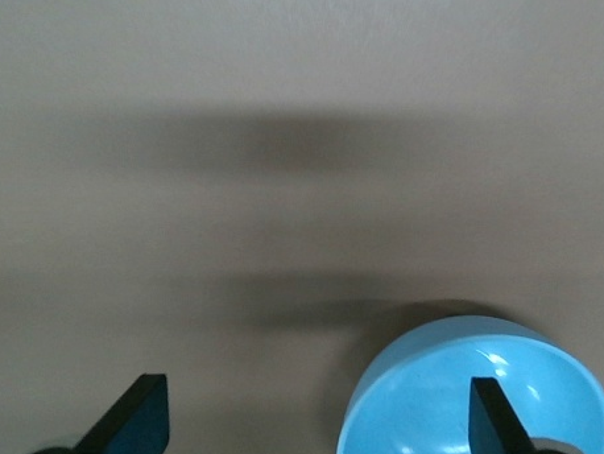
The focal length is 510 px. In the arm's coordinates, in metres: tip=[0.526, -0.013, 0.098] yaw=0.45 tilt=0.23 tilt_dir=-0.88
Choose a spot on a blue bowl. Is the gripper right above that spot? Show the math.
Blue bowl: pixel (404, 445)
Going straight down, the gripper lands at: (321, 253)
Offset right in the picture ≈ 0.041 m
Offset up in the picture ≈ -0.114 m
Picture right, in the arm's axes = (cos(yaw), sin(yaw)) = (cos(0.45), sin(0.45)) = (0.900, 0.435)
Picture up, in the arm's axes = (-sin(yaw), cos(yaw)) = (-0.435, 0.900)
Move = offset right × picture right + offset up × picture up = 0.041 × (0.900, 0.435) + (-0.114) × (-0.435, 0.900) = (0.086, -0.085) m
Goal = tip + move = (0.526, -0.013) + (0.086, -0.085) = (0.612, -0.098) m
Distance to move = √(0.086² + (-0.085)²) = 0.121 m
Lined up (within 0.02 m)? 0.121 ≥ 0.02, so no
